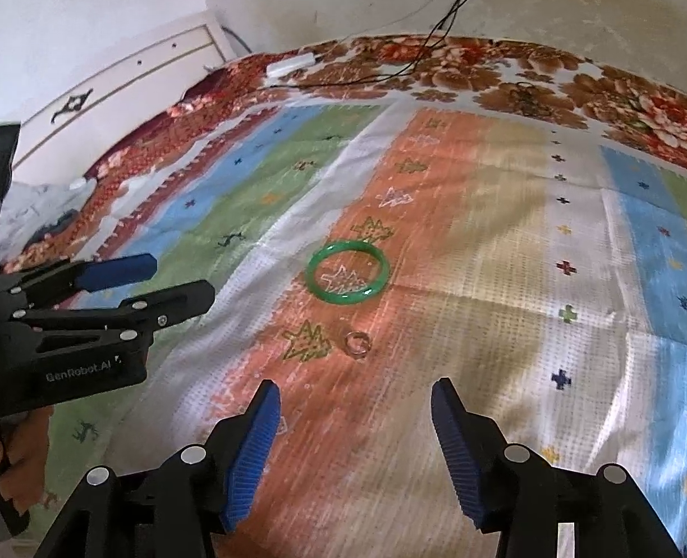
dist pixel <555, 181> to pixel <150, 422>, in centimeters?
49.7 cm.
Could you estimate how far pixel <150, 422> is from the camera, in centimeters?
22.3 cm.
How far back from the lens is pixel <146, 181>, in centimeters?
55.4 cm.
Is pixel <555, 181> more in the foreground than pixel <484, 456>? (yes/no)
No.
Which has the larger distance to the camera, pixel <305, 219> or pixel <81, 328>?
Pixel <305, 219>.
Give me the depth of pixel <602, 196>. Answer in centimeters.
33.1 cm.
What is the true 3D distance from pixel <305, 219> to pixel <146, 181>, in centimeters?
39.4 cm.
